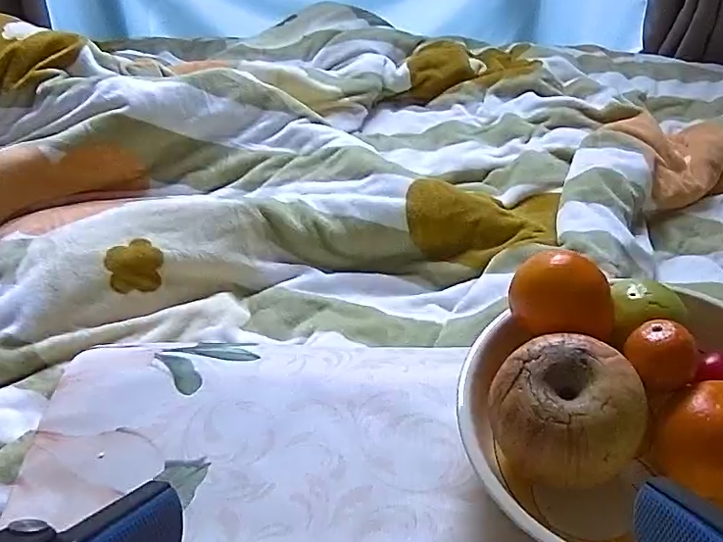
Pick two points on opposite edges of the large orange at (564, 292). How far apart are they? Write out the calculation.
Actual span ≈ 4.9 cm
Edges: (509, 289), (610, 296)
Span in pixels = sqrt((610 - 509)^2 + (296 - 289)^2) = 101 px
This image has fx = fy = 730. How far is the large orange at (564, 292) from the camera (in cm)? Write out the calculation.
Depth = focal length * actual span / span in pixels = 730 * 4.9 / 101 = 35.4 cm
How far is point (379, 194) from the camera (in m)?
0.782
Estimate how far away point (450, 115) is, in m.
1.043
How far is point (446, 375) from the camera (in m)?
0.398
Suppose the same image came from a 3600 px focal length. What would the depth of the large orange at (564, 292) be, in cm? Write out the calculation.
Depth = focal length * actual span / span in pixels = 3600 * 4.9 / 101 = 174.7 cm
